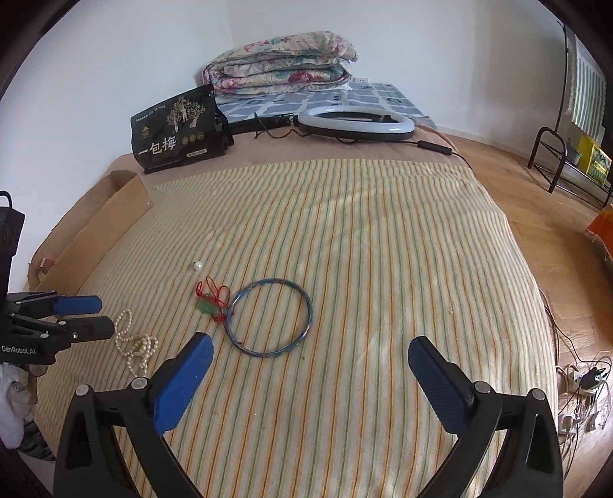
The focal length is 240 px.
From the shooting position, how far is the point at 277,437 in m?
0.12

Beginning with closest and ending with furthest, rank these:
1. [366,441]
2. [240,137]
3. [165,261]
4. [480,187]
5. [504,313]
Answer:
[366,441], [504,313], [165,261], [480,187], [240,137]

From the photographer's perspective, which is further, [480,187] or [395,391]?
[480,187]

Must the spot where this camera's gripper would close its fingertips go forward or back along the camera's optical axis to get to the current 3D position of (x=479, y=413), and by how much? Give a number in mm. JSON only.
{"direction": "back", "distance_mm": 83}

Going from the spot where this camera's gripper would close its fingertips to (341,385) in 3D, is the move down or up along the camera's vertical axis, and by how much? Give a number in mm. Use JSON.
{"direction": "down", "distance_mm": 43}

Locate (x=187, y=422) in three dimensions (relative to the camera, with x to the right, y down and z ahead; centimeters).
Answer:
(-8.8, 11.4, 12.8)

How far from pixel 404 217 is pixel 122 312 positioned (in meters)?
0.32

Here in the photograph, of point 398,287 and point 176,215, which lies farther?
point 176,215

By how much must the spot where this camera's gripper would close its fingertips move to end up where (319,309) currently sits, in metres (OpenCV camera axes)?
(0.007, -0.003, 0.052)

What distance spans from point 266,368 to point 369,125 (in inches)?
15.60

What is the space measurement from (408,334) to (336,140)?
1.195 ft

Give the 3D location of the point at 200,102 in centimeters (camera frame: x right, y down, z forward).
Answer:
(-20.6, -31.5, 33.7)

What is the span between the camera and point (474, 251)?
19.9 centimetres

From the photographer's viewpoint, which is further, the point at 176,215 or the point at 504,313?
the point at 176,215

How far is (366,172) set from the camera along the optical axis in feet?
0.97

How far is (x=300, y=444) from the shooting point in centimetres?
11.9

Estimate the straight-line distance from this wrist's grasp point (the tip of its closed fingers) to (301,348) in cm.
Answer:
4.1

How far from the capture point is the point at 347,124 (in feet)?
1.16

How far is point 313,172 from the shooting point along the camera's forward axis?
1.008 ft

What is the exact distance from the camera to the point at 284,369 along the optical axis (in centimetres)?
15.4

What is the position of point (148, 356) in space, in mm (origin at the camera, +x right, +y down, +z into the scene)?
(-139, 78, 160)

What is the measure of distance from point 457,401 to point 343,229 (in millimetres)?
193

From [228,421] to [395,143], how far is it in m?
0.46

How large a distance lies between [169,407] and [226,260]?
17.4 cm

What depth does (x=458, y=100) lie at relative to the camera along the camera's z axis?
1.05 meters

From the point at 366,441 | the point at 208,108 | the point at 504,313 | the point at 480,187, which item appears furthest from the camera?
the point at 208,108

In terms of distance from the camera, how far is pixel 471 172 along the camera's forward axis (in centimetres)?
29.3
